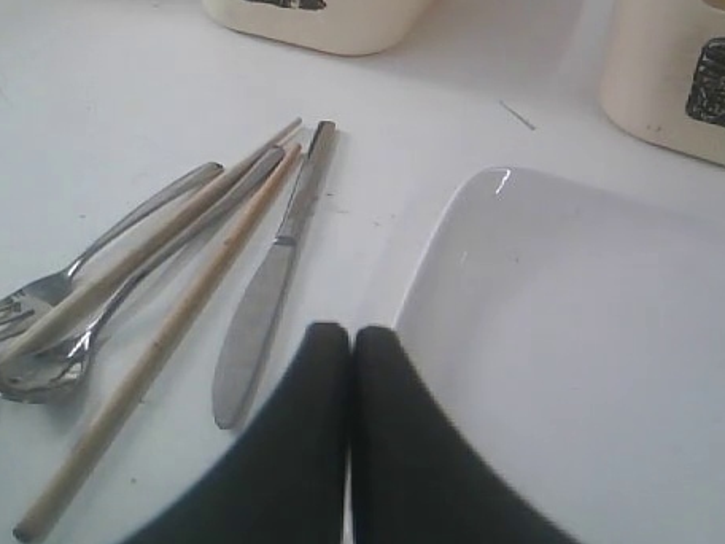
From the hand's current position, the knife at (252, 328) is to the left.
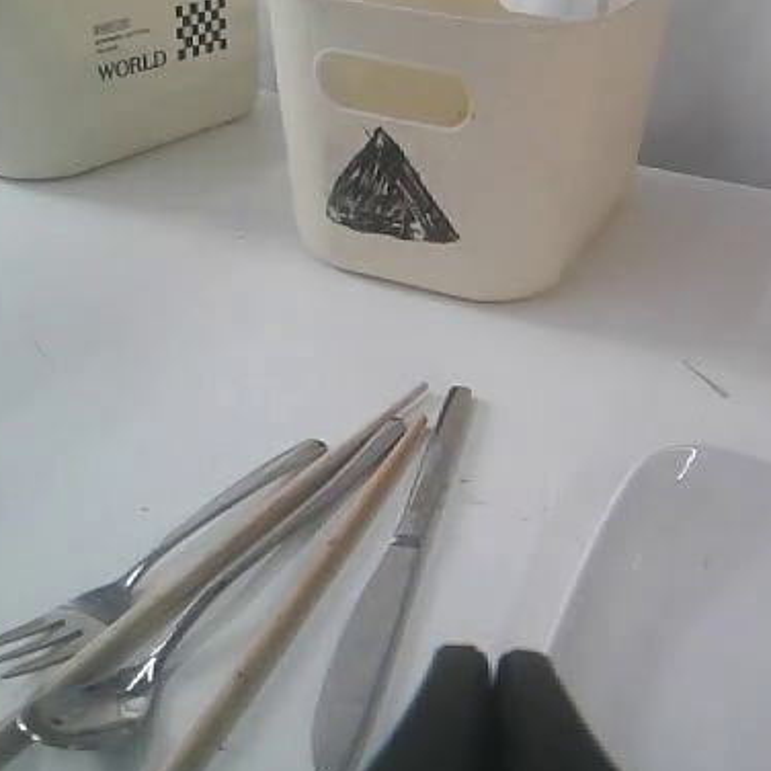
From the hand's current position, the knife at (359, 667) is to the left.
